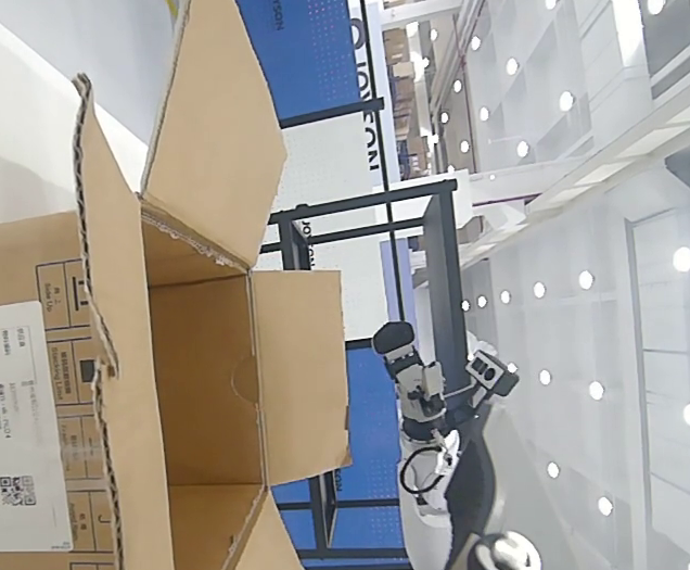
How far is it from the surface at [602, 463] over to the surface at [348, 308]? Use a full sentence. Taking depth into account, the surface at [602, 463] and the surface at [348, 308] are 3.718 meters apart.
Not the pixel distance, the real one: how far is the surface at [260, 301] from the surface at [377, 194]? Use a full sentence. A string stretched from the surface at [260, 301] to the surface at [377, 194] would measure 0.766 meters.
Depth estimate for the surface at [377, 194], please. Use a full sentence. The surface at [377, 194] lies at roughly 1.182 meters from the camera.
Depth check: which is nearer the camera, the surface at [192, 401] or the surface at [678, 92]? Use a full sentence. Of the surface at [192, 401] and the surface at [678, 92], the lower depth value goes to the surface at [192, 401].
